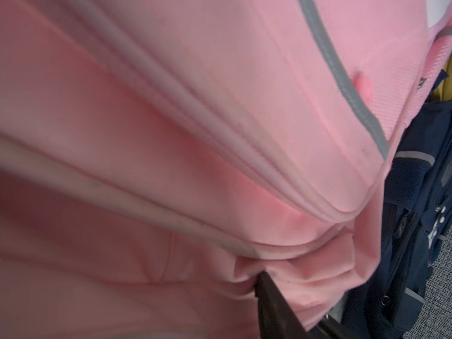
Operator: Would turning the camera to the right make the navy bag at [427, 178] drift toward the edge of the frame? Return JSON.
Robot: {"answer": "no"}
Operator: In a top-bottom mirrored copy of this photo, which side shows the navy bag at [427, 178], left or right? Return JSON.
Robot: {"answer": "right"}
